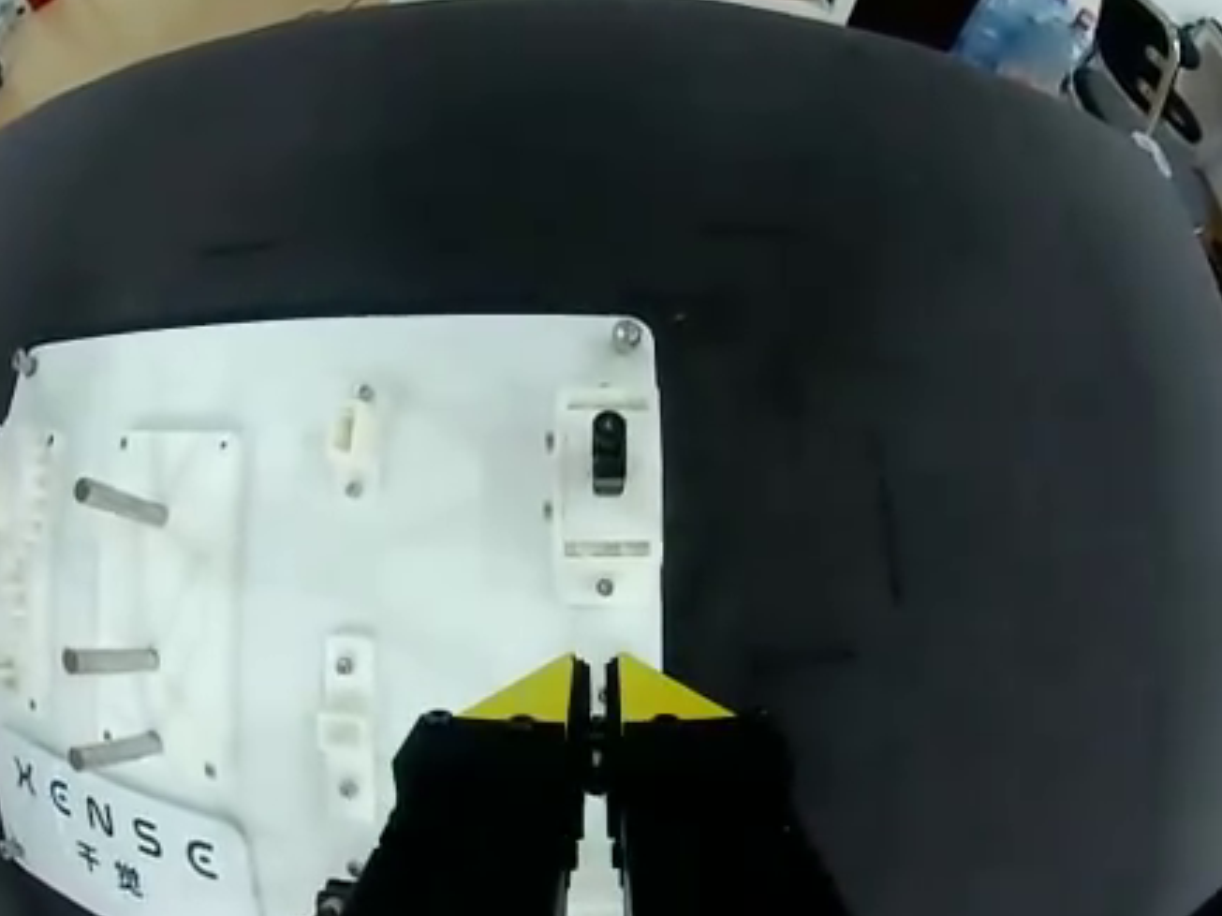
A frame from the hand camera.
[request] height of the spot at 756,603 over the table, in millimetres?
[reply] about 0 millimeters
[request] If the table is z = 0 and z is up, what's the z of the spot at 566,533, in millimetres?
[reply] about 26 millimeters
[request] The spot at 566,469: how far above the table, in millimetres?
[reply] about 27 millimeters
